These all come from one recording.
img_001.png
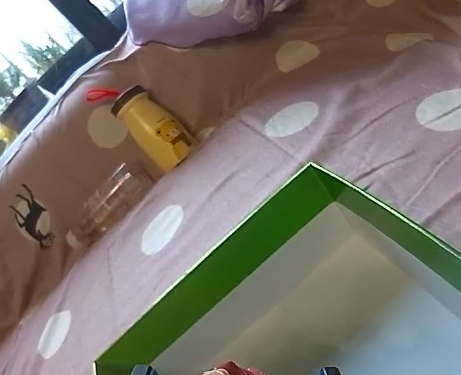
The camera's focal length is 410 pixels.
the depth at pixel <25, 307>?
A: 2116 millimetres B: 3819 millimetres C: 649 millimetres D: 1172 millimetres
C

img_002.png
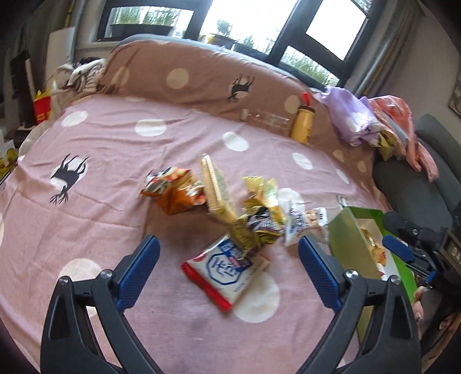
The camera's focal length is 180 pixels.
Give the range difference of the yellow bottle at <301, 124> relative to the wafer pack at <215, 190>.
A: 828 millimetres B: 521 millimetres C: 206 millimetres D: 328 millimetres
D

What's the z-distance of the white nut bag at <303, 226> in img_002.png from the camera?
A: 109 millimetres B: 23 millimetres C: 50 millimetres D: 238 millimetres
D

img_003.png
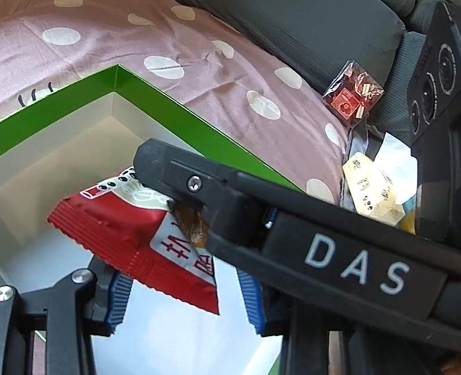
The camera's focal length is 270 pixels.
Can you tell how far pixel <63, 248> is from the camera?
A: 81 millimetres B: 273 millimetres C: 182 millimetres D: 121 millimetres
C

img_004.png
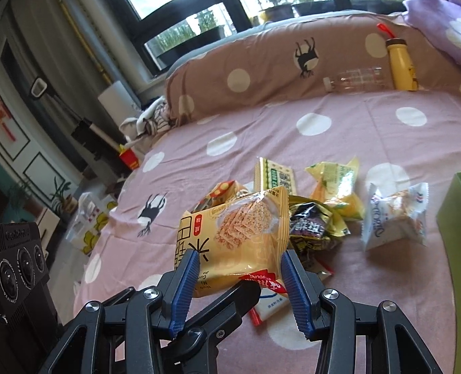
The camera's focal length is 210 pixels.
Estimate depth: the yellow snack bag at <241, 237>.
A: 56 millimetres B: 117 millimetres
B

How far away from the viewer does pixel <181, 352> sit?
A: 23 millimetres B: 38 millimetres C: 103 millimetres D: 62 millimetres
D

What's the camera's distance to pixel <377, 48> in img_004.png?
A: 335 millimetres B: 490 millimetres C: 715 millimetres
A

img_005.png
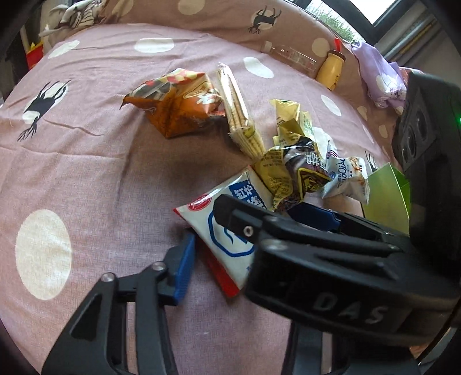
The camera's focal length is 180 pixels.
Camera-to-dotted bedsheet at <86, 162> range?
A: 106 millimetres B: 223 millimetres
A

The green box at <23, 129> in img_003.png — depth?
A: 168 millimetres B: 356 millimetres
A

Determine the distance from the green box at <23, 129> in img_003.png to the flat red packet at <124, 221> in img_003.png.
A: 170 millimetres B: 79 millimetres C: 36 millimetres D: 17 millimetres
A

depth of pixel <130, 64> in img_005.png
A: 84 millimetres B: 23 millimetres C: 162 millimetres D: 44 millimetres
C

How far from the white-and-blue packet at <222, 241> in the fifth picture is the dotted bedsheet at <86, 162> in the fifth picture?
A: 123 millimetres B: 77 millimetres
A

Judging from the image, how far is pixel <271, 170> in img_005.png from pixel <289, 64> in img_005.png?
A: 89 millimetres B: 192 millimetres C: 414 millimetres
C

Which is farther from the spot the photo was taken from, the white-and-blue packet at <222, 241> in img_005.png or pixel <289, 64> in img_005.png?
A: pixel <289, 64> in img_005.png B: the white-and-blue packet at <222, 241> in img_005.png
A

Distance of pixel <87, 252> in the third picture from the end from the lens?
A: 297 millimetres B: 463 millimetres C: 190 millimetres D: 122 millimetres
C

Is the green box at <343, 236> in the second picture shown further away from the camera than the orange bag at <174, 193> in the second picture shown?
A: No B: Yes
B

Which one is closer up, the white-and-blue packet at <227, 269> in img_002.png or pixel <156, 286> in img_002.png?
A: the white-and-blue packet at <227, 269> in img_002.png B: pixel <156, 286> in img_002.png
B

